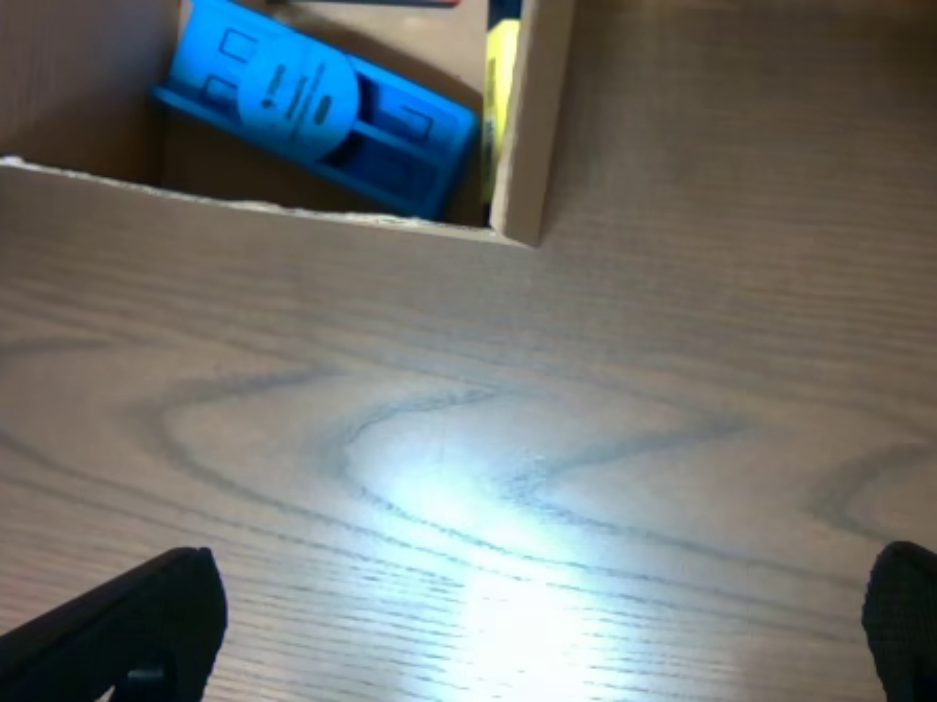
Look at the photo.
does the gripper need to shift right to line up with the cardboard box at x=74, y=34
no

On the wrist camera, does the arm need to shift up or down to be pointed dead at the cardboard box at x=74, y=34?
up

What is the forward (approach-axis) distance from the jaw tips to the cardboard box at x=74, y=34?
around 21.5cm

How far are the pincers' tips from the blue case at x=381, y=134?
around 23.9cm

